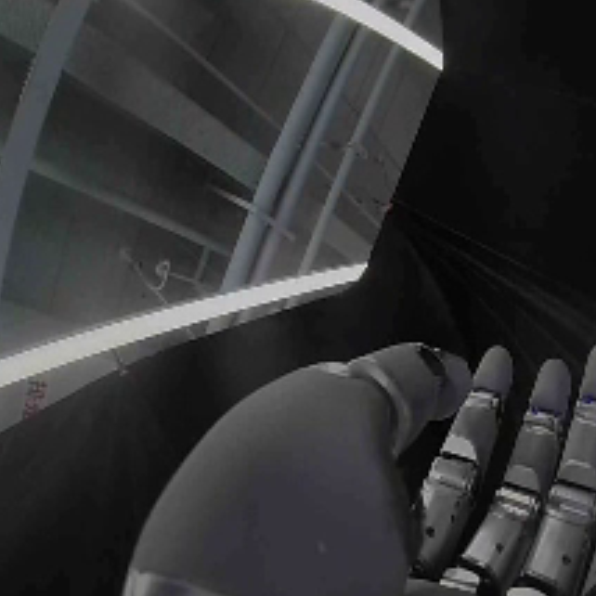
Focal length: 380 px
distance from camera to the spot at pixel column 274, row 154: 2.67 m
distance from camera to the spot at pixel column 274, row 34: 2.45 m
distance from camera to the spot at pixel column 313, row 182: 2.87 m
